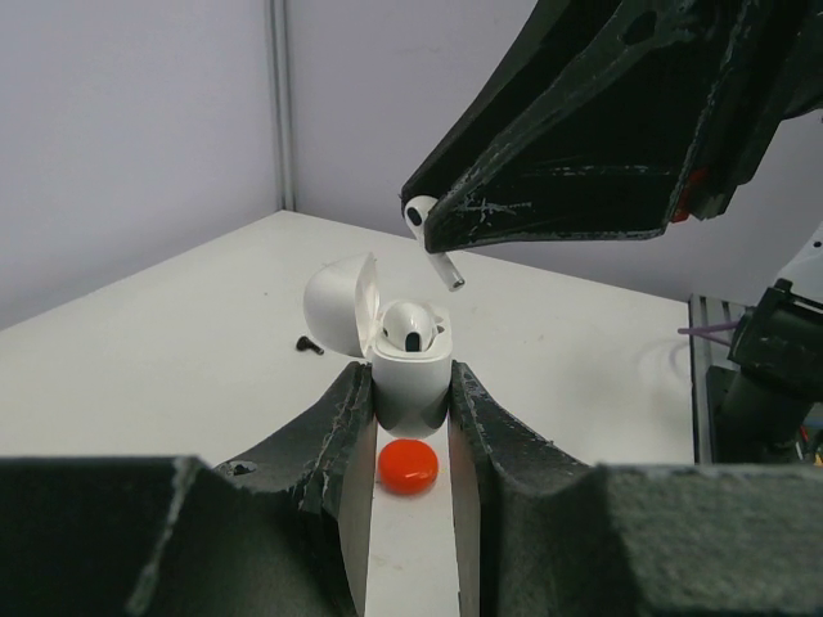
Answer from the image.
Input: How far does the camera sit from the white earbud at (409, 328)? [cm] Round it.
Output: 13 cm
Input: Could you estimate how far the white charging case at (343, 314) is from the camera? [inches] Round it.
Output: 5 in
